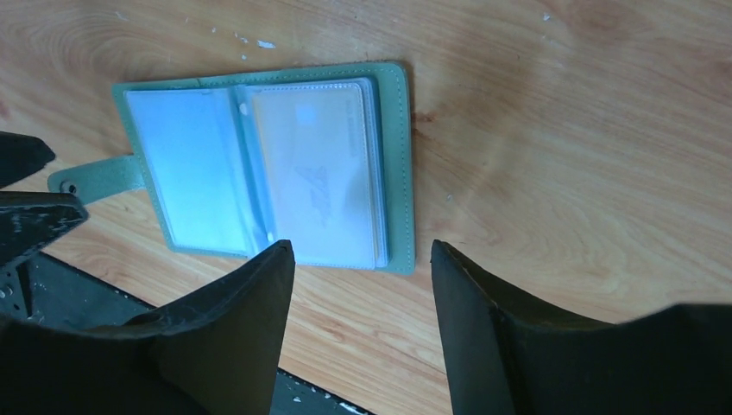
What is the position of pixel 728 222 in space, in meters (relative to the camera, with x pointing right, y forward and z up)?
(0.145, 0.146, -0.007)

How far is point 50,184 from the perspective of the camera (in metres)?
0.19

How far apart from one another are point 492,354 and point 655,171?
0.382 feet

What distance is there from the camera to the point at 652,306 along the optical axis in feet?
0.56

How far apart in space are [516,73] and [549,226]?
6.9cm

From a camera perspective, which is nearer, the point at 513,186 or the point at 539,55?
the point at 539,55

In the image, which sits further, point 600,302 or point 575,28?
point 600,302

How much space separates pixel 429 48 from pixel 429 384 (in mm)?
195

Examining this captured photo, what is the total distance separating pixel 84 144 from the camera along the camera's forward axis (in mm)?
226

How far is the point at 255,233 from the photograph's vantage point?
0.20m

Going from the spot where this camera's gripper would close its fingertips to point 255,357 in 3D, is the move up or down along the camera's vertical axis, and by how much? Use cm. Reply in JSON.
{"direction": "down", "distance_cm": 2.6}

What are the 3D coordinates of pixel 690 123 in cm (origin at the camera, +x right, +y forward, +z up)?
(12.1, 13.5, 3.0)

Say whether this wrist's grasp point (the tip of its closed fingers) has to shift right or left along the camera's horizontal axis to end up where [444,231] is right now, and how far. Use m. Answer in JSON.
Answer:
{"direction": "right", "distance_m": 0.041}

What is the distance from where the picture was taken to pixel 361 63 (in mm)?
155

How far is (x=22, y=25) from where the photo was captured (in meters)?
0.20

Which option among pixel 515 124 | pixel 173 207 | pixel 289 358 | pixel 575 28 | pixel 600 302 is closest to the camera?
pixel 575 28

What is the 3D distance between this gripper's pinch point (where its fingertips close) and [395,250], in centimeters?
4.3

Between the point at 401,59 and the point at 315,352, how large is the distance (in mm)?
193

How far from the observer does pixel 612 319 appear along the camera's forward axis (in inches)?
7.01

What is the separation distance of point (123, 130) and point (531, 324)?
232mm

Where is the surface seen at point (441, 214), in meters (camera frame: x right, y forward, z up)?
(0.038, 0.179, -0.004)

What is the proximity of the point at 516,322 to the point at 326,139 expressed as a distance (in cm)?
11.9

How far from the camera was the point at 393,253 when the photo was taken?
19.0 cm

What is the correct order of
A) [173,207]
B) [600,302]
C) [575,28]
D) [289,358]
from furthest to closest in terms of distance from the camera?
[289,358] > [173,207] > [600,302] > [575,28]

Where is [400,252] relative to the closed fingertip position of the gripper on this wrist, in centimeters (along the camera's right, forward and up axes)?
(2.0, 3.9, -0.7)

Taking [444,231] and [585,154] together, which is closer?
[585,154]

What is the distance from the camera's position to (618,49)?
131mm
